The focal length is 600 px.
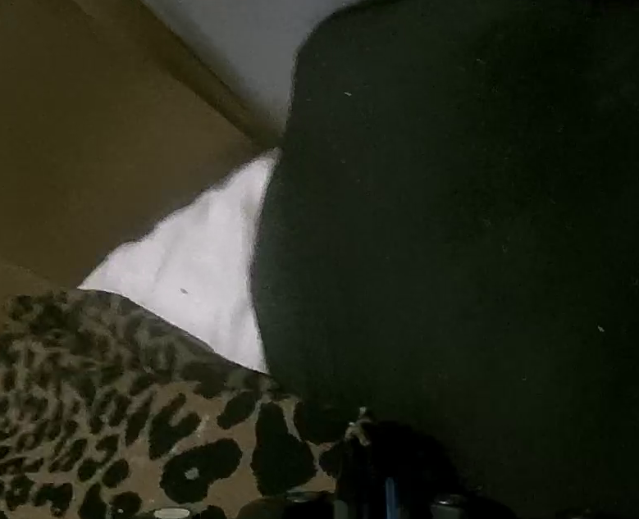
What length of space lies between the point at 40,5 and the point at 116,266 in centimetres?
18.0

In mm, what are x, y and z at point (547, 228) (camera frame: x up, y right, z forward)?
(10, 68, 176)

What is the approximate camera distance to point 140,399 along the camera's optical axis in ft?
0.82

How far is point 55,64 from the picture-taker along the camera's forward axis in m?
0.32

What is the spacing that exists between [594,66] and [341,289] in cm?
12.5

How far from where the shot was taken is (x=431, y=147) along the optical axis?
22.2 centimetres

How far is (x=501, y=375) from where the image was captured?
0.533 ft

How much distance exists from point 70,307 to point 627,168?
0.33 metres

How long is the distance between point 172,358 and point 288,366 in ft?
0.20

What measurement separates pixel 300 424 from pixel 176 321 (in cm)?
15.0

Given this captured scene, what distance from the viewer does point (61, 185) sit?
0.40m

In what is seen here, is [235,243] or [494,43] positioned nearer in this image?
[494,43]

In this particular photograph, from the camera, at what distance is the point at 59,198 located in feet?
1.33

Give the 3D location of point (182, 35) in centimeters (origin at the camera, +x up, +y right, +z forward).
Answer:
(13.4, -8.3, 34.3)

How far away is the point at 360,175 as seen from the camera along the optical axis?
0.24 metres

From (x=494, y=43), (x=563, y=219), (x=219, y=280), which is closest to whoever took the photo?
(x=563, y=219)

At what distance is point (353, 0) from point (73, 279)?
30.8 centimetres

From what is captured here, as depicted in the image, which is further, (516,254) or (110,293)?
(110,293)

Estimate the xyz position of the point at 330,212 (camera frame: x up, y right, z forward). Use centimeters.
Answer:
(1.9, 0.4, 24.6)

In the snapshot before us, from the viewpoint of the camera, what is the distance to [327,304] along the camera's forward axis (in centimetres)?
22.7

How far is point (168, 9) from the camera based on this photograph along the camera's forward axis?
33.2cm

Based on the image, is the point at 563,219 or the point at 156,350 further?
the point at 156,350

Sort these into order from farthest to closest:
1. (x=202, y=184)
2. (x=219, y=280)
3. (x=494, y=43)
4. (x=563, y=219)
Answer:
1. (x=202, y=184)
2. (x=219, y=280)
3. (x=494, y=43)
4. (x=563, y=219)
